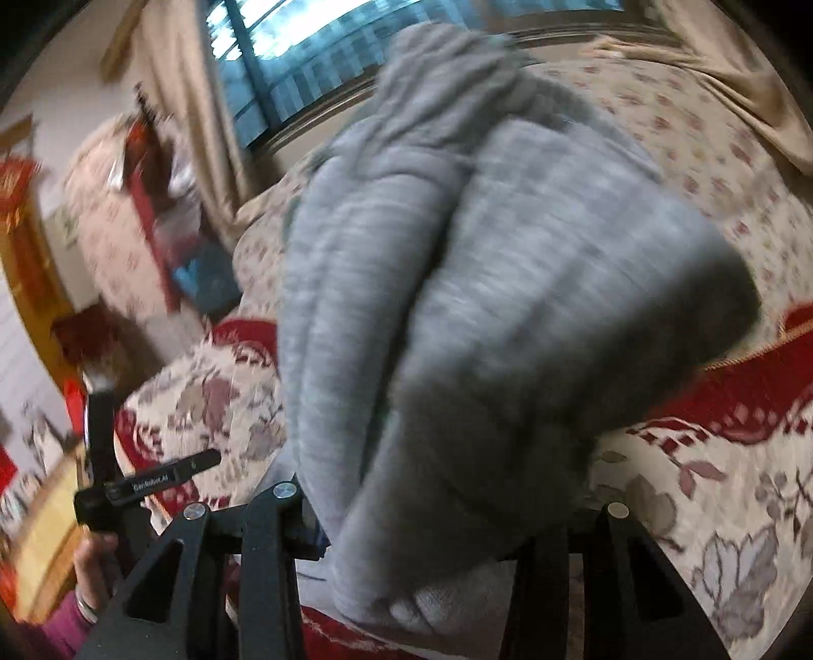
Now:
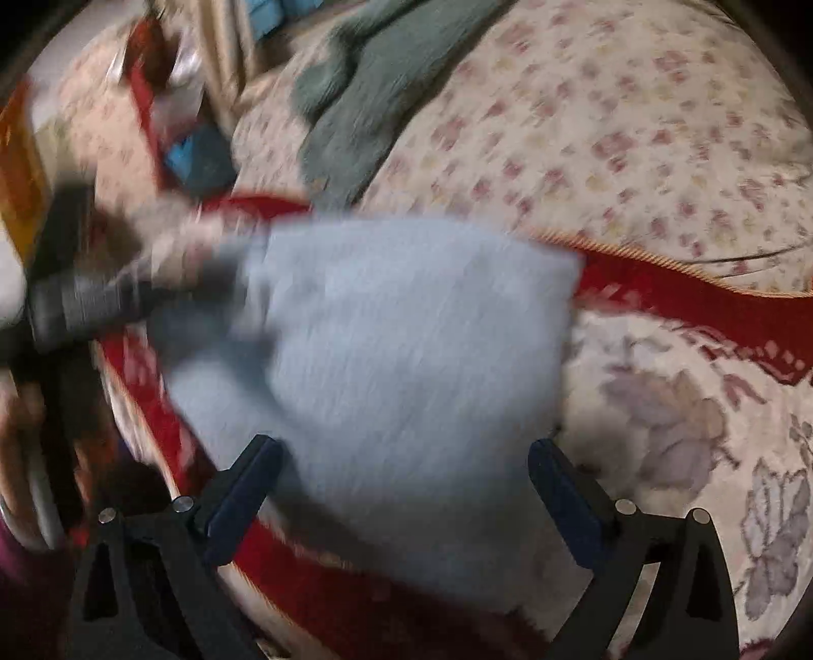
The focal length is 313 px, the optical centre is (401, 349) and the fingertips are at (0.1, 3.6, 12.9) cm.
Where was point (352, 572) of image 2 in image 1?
[377, 652]
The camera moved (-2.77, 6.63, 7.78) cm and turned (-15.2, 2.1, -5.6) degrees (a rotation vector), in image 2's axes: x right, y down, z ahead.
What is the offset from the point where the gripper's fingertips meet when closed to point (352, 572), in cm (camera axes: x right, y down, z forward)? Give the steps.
Match in image 1: (377, 652)
Lens distortion: too large to triangulate
Depth ≈ 15.7 cm
Right of the camera ≈ -3.0 cm
Down from the camera ≈ 14.0 cm
From the fingertips = (right, down, depth) - fingertips = (-3.0, 14.0, 15.7) - (0.1, 3.6, 12.9) = (-3.1, 10.4, 2.8) cm
Between the fingers? no
